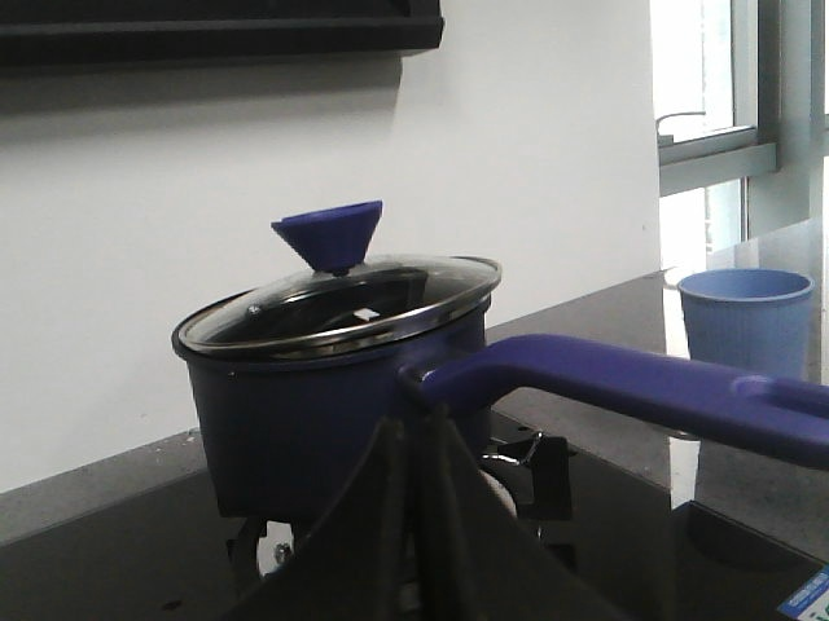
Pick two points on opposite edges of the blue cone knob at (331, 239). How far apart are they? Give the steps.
True size: about 3.3 cm
Edges: (326, 210), (337, 272)
Apparent size = sqrt((337 - 326)^2 + (272 - 210)^2) = 63 px
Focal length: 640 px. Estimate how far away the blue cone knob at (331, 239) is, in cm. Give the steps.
Depth = focal length * true size / apparent size = 640 * 3.3 / 63 = 33.5 cm
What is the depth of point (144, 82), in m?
0.510
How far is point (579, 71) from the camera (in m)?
0.765
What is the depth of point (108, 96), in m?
0.499
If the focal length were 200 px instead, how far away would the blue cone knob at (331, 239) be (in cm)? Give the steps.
Depth = focal length * true size / apparent size = 200 * 3.3 / 63 = 10.5 cm
